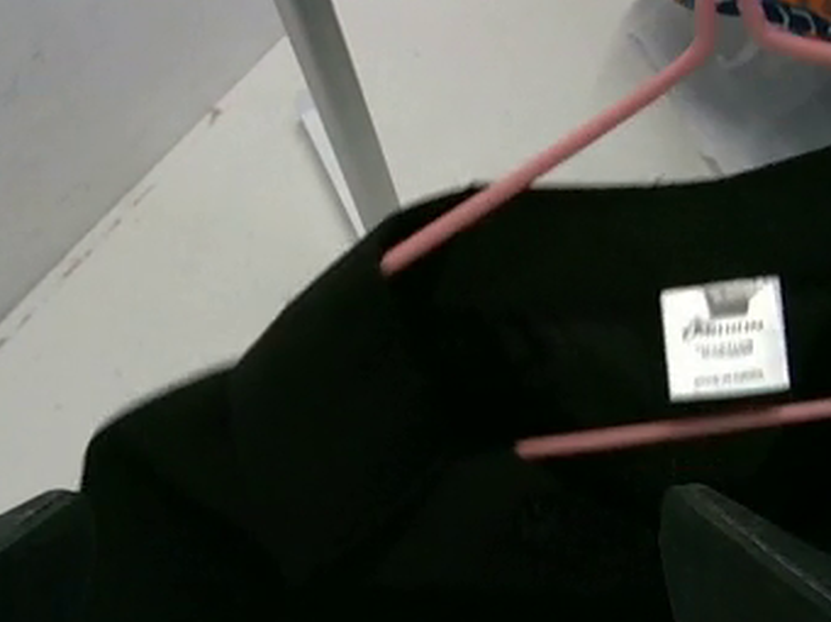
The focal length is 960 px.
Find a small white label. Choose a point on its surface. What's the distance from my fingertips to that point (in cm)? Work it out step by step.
Where the fingertips would meet: at (371, 505), depth ~ 14.9 cm
Small white label: at (724, 328), depth ~ 25.8 cm
Forward = object depth - fingertip depth = 25.8 - 14.9 = 10.9 cm
Right of the fingertips ~ 9.1 cm
Down from the fingertips ~ -3.6 cm
Total distance = sqrt(forward**2 + right**2 + down**2) = sqrt(10.9**2 + 9.1**2 + (-3.6)**2) = 14.6 cm
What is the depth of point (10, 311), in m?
0.657
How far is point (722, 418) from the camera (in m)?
0.264
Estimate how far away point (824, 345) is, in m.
0.257
